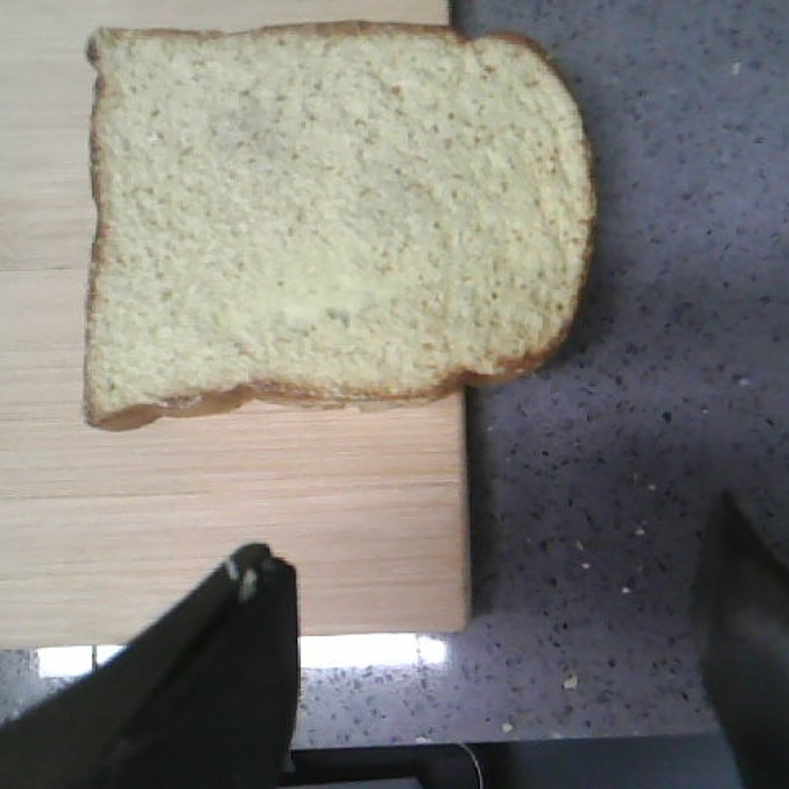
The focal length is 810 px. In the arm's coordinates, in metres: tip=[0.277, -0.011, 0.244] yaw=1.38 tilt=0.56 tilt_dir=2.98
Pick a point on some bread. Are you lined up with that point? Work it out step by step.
Bread: pixel (346, 209)
Spot straight below the gripper: (502, 566)
Offset right in the image ≈ -0.042 m
Offset up in the image ≈ 0.100 m
Image right, in the arm's axes = (cos(yaw), sin(yaw)) = (cos(1.38), sin(1.38)) = (0.190, 0.982)
Image up, in the arm's axes = (-sin(yaw), cos(yaw)) = (-0.982, 0.190)
Move = offset right · image right + offset up · image up = -0.042 · (0.190, 0.982) + 0.100 · (-0.982, 0.190) = (-0.106, -0.022) m
Goal = tip + move = (0.277, -0.011) + (-0.106, -0.022) = (0.171, -0.033) m
Length of the move = √((-0.106)² + (-0.022)²) = 0.108 m
Lined up (within 0.02 m)? 0.108 ≥ 0.02, so no
